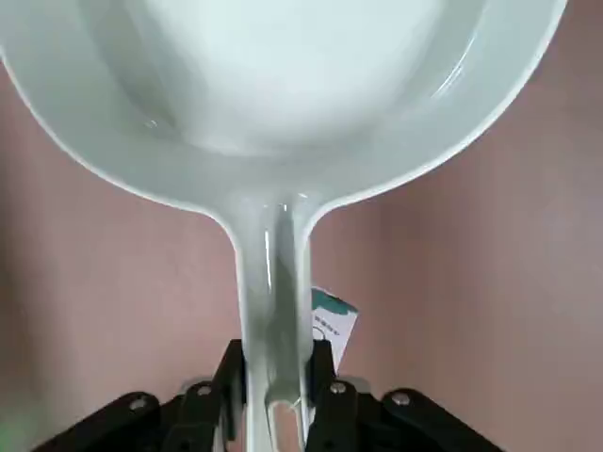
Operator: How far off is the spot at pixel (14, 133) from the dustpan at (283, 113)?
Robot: 53 cm
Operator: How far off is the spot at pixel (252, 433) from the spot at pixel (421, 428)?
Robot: 8 cm
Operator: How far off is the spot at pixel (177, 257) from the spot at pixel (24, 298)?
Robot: 29 cm
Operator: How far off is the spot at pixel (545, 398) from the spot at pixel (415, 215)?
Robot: 27 cm
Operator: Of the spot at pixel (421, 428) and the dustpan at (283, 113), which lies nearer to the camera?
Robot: the spot at pixel (421, 428)
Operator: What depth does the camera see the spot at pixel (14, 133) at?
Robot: 52 cm
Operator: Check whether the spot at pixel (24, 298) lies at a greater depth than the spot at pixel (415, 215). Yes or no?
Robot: yes
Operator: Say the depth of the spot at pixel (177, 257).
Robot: 50 cm
